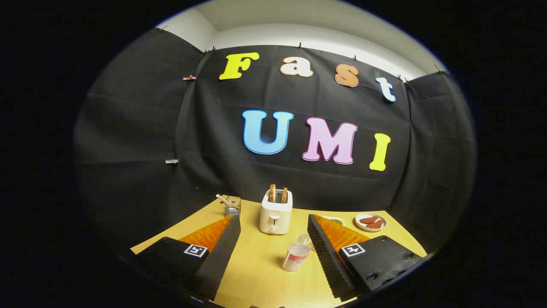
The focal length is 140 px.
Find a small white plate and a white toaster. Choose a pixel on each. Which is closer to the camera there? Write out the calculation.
Small white plate: at (371, 221), depth ~ 54.0 cm
White toaster: at (276, 212), depth ~ 47.1 cm
Compare the depths: 47.1 < 54.0
Closer: white toaster
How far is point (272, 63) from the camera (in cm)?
78.9
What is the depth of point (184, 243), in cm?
6.8
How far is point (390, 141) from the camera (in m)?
0.784
